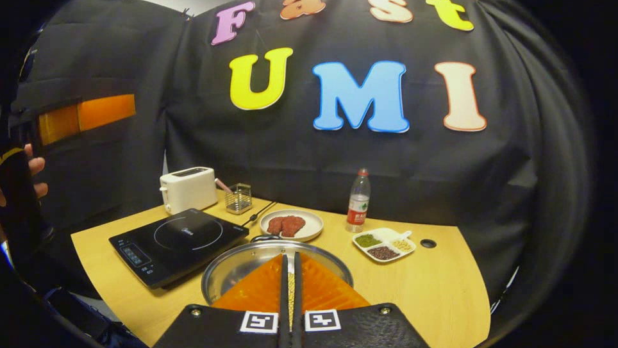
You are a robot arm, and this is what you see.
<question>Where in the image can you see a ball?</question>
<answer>I can't spot any ball.</answer>
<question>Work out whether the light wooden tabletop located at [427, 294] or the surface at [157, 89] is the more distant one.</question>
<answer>The surface at [157, 89] is the farther one.</answer>
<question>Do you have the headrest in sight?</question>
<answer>No</answer>
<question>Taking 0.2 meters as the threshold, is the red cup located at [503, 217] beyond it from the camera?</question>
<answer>I don't see the red cup anywhere in the frame.</answer>
